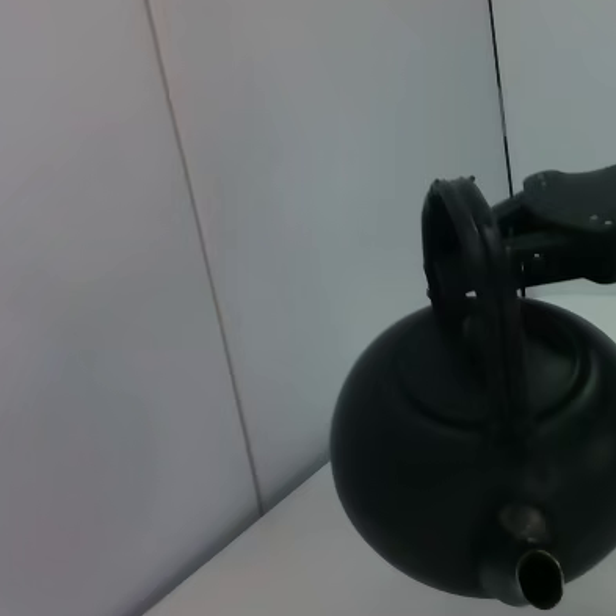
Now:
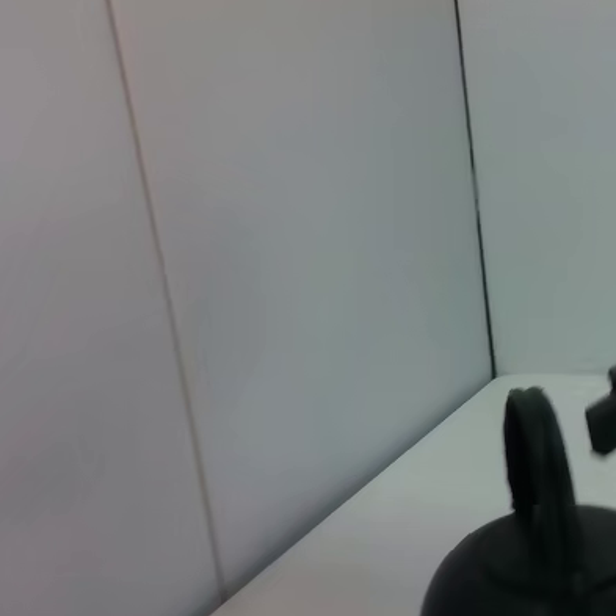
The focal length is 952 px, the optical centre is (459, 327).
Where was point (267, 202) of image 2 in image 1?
[289, 121]
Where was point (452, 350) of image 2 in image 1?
hidden
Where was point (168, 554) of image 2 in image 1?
[205, 469]
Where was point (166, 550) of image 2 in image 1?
[203, 465]
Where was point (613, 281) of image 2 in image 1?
out of view
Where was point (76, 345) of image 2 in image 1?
[105, 262]
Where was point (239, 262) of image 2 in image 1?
[263, 181]
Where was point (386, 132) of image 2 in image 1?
[408, 49]
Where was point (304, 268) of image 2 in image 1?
[329, 188]
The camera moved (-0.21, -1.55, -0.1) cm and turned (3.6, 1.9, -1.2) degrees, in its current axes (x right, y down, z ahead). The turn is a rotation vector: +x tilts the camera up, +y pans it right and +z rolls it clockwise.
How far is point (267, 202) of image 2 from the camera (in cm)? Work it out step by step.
Match in image 1: (289, 121)
Lens distortion: small
Corrected for the turn = (289, 121) rotated by (-3.6, -1.9, 1.2) degrees = (262, 178)
Disparity in y = 178 − 202 = -24 px
Pixels from centre = 178 − 327 = -149 px
Depth = (focal length × move down − pixels from centre × move ahead) / disparity = (952 × (-1.55) − (-149) × (-0.1)) / (-24) = (-1475.6 − 14.9) / (-24) = -1490.5 / (-24) = 62.1 cm
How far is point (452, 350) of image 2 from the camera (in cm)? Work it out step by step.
Match in image 1: hidden, so can't triangulate
Estimated depth ≈ 86.0 cm
